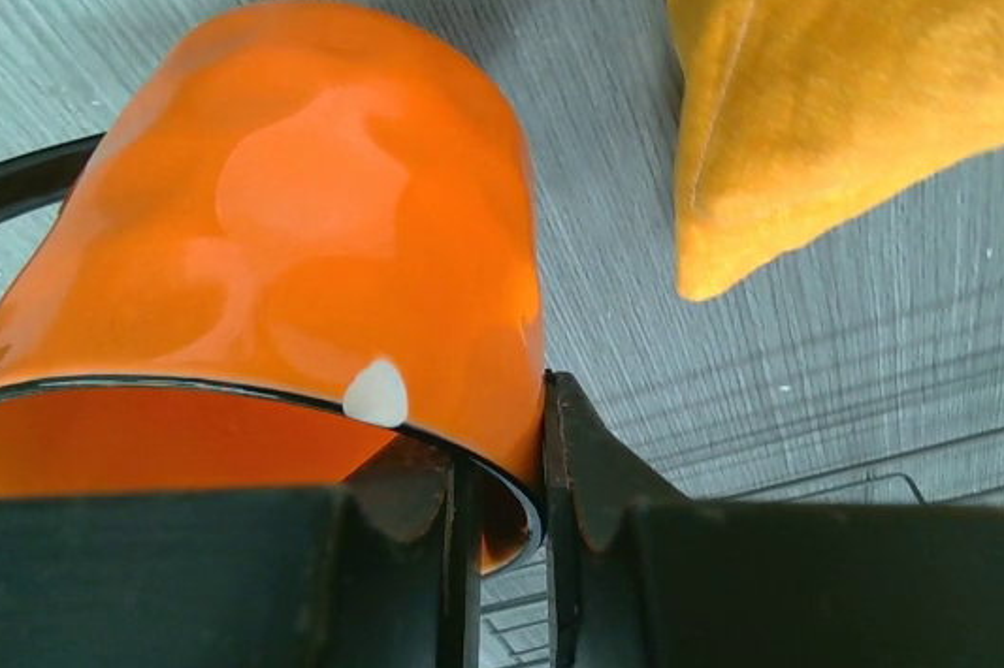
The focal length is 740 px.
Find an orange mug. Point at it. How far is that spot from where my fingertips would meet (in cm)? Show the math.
Where the fingertips would meet: at (518, 381), depth ≈ 14.9 cm
Orange mug: at (279, 279), depth ≈ 9.2 cm
Forward = object depth - fingertip depth = 9.2 - 14.9 = -5.7 cm
Right of the fingertips ≈ -2.9 cm
Down from the fingertips ≈ -2.0 cm
Distance = √(forward² + right² + down²) = √((-5.7)² + (-2.9)² + (-2.0)²) = 6.7 cm
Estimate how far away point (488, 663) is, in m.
0.46
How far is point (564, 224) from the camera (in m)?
0.24
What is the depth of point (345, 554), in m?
0.04
